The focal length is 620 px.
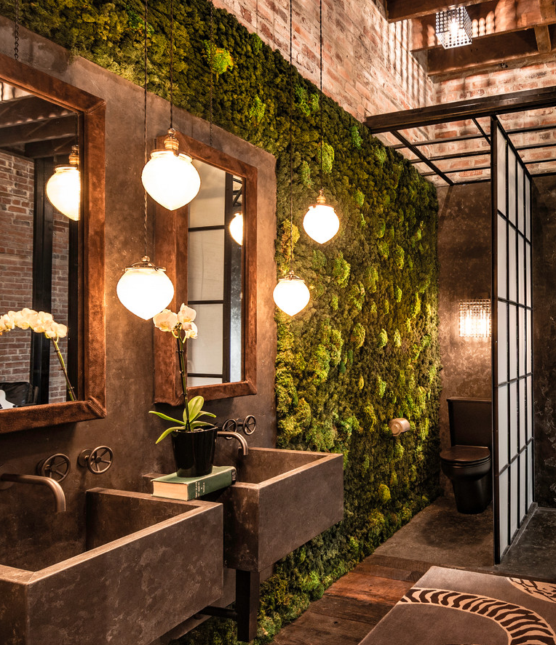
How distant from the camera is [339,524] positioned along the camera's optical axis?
3588 millimetres

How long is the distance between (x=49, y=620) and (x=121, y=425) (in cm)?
89

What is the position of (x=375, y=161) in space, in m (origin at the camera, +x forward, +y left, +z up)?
(4.25, -0.67, 1.10)

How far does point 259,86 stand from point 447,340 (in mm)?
3374

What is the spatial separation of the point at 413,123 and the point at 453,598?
111 inches

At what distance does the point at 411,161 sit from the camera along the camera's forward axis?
16.2 ft

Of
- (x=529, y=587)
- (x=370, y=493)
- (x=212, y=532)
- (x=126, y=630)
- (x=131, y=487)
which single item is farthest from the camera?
(x=370, y=493)

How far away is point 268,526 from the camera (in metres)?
2.13

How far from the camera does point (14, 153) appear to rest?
65.7 inches

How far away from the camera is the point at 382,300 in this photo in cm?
436

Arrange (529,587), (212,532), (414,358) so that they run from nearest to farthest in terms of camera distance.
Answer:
(212,532)
(529,587)
(414,358)

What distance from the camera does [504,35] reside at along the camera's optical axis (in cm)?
504

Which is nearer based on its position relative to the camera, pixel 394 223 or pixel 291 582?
pixel 291 582

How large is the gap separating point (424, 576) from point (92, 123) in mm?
2425

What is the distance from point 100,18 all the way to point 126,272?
0.83 meters

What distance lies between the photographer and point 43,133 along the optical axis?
1767mm

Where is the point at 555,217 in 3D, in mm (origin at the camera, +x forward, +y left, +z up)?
(5171, -2309, 877)

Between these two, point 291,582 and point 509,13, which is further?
point 509,13

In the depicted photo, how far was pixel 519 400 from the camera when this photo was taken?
4.50 meters

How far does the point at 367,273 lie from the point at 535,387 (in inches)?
81.9

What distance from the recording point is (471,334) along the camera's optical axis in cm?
546

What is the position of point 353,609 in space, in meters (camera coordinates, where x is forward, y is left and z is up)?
(3.17, -0.39, -1.49)

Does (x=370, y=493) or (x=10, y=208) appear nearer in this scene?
(x=10, y=208)
